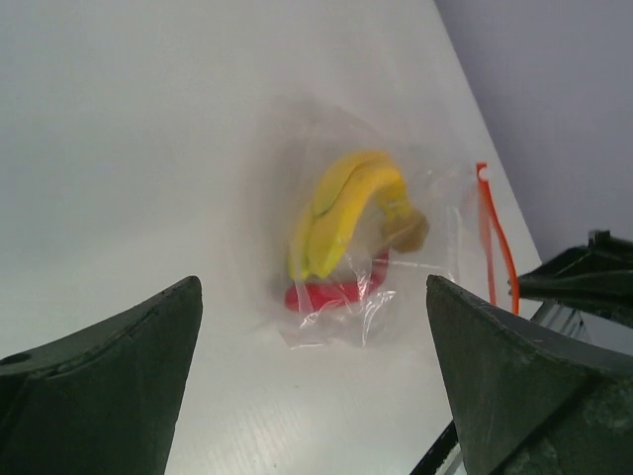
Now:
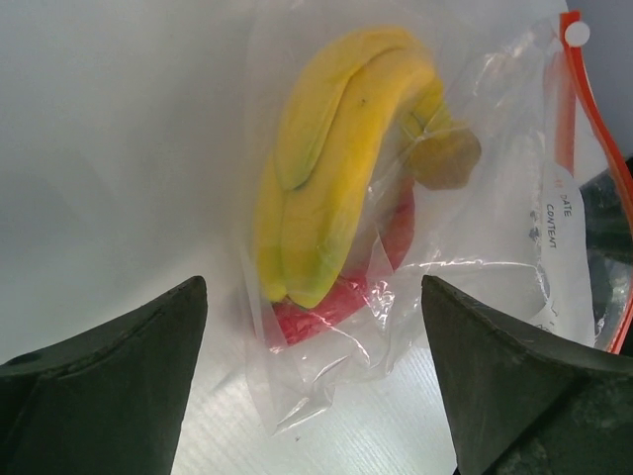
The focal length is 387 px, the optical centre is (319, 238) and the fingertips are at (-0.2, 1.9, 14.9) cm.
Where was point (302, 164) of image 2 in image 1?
[326, 201]
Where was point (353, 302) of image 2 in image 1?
[350, 297]
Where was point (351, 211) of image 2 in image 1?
[350, 225]
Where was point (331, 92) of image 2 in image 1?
[345, 170]
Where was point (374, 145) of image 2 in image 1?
[364, 198]
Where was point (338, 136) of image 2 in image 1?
[347, 190]
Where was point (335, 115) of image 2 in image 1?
[346, 181]
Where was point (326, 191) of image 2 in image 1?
[338, 214]
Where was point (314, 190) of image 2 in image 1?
[331, 215]
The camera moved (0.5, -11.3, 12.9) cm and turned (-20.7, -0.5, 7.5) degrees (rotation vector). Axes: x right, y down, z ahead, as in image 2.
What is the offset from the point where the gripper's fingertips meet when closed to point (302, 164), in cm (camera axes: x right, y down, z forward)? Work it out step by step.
Same point in image 1: (326, 201)
Lens distortion: small
With the camera's turn undone = (326, 201) rotated by (20.7, 0.5, -7.5) degrees = (315, 47)
Parallax in y = 47 - 164 = -117 px
Pixels from centre = 47 - 238 = -191 px
Depth = (focal length · move down - pixels from centre · move ahead) / parallax = (387 · (-11.3) - (-191) · 12.9) / (-117) = (-4373.1 - (-2463.9)) / (-117) = -1909.2 / (-117) = 16.3 cm
Right of the camera = (x - centre x) · depth / focal length = (302 - 319) · 16.3 / 387 = -0.7 cm
Down from the camera = (y - centre y) · depth / focal length = (164 - 238) · 16.3 / 387 = -3.1 cm
Offset = (right, down, depth) - fingertips = (-0.7, -3.1, 16.3) - (-0.2, 1.9, 14.9) = (-0.5, -5.0, 1.4) cm
If I closed now, would that point be between the fingertips? no
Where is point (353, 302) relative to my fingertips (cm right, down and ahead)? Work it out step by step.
Same point in image 1: (350, 297)
Lens distortion: small
With the camera's turn undone = (350, 297) rotated by (20.7, 0.5, -7.5) degrees = (352, 151)
Parallax in y = 151 - 302 = -151 px
Pixels from centre = 151 - 238 = -87 px
Depth = (focal length · move down - pixels from centre · move ahead) / parallax = (387 · (-11.3) - (-87) · 12.9) / (-151) = (-4373.1 - (-1122.3)) / (-151) = -3250.8 / (-151) = 21.5 cm
Right of the camera = (x - centre x) · depth / focal length = (353 - 319) · 21.5 / 387 = 1.9 cm
Down from the camera = (y - centre y) · depth / focal length = (302 - 238) · 21.5 / 387 = 3.6 cm
Offset = (right, down, depth) - fingertips = (1.9, 3.6, 21.5) - (-0.2, 1.9, 14.9) = (2.1, 1.7, 6.6) cm
If I closed now, would that point be between the fingertips? no
